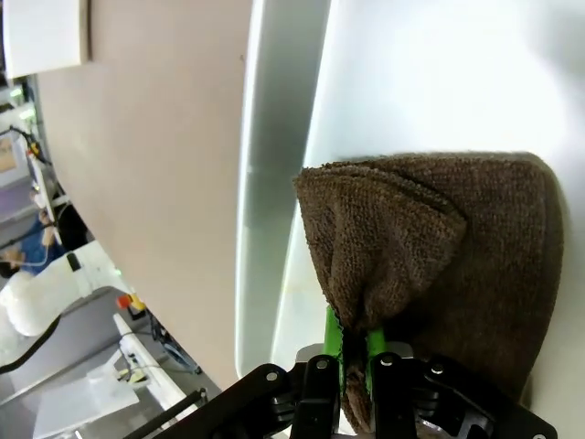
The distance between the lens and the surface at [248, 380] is 9.2cm.
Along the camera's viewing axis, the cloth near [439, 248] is 9.5cm out.
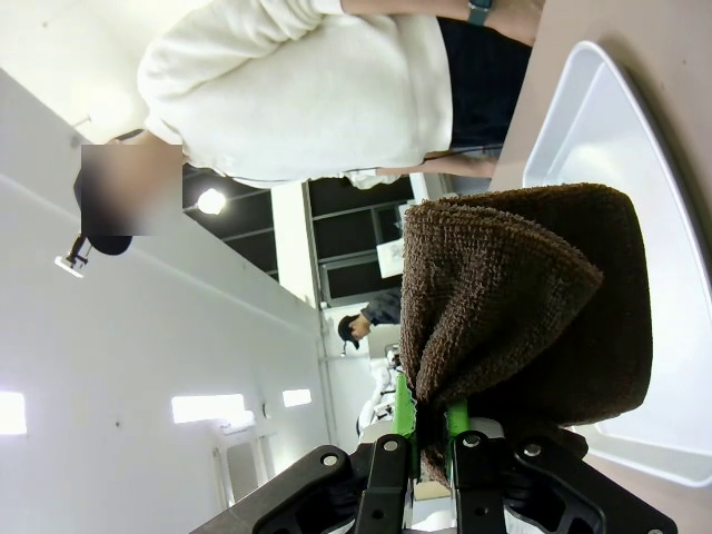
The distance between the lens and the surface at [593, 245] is 10.4cm.
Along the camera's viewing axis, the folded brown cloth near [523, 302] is 9.8cm out.
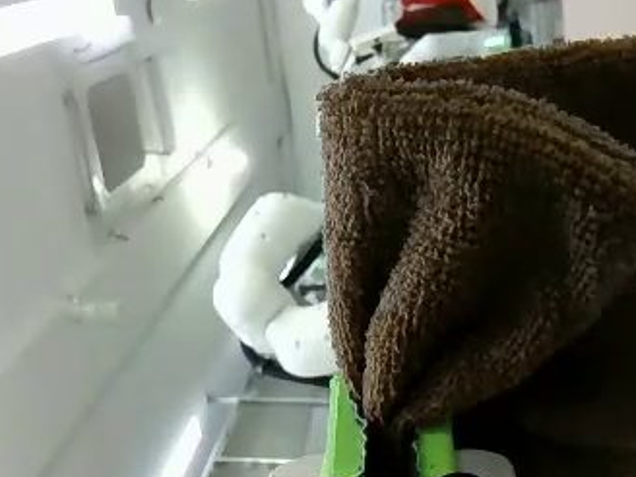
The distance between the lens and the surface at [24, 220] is 243.2cm.
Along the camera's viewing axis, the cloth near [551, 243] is 10.3cm out.
